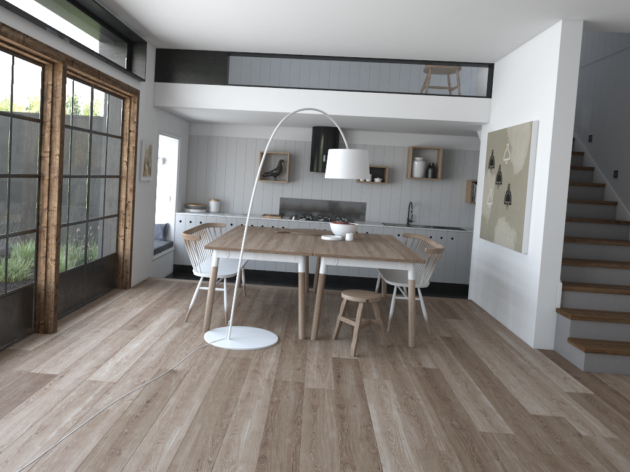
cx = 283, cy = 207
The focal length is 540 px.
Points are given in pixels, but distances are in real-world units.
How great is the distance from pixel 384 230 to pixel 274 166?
6.49 ft

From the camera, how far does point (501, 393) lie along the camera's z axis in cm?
368

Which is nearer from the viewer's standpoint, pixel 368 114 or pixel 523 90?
pixel 523 90

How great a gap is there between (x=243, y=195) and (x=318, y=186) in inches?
46.7

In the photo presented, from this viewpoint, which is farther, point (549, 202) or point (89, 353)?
point (549, 202)

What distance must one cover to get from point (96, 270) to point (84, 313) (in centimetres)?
63

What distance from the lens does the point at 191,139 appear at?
8.55 m

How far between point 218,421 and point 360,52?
4535 mm

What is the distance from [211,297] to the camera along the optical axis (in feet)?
15.4

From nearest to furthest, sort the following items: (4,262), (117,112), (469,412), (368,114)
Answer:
(469,412) → (4,262) → (117,112) → (368,114)

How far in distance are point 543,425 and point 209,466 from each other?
2.00 meters

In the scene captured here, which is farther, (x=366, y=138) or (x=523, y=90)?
(x=366, y=138)

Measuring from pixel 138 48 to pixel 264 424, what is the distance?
454cm

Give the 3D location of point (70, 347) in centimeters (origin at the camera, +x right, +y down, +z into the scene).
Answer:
(-160, 106, 410)

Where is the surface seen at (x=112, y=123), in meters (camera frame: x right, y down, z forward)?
(-1.82, -0.88, 5.76)

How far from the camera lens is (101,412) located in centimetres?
305

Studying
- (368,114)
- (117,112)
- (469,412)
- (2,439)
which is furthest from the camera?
(368,114)

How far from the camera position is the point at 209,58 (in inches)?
259

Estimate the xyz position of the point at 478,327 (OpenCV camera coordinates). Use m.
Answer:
(1.94, 1.19, 5.39)

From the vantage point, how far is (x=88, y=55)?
4.75 metres

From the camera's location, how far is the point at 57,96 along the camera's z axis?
4.29 metres

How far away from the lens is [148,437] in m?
2.80

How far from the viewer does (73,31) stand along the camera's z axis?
15.4 ft
